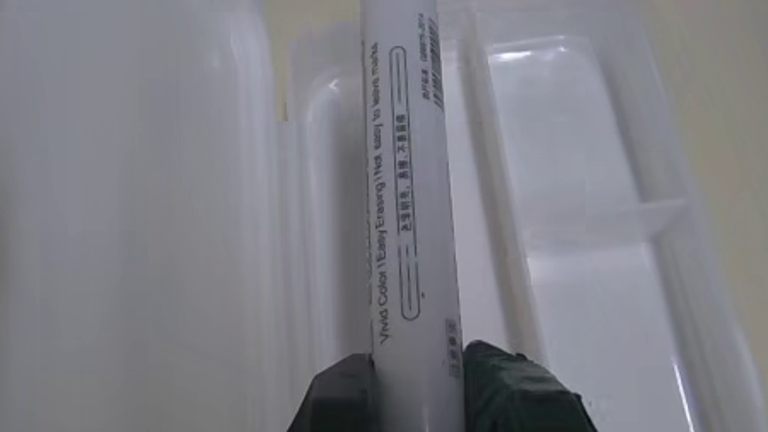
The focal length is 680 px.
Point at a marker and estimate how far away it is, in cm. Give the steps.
Location: (410, 222)
Opposite edges: (372, 331), (459, 324)
Apparent span = √((459 − 372)² + (331 − 324)²) = 87 px
True span ≈ 1.3 cm
Depth = focal length × true span ÷ apparent span = 680 × 1.3 ÷ 87 = 10.2 cm
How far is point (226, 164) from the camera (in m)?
0.173
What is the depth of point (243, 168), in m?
0.171
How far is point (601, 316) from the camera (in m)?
0.151
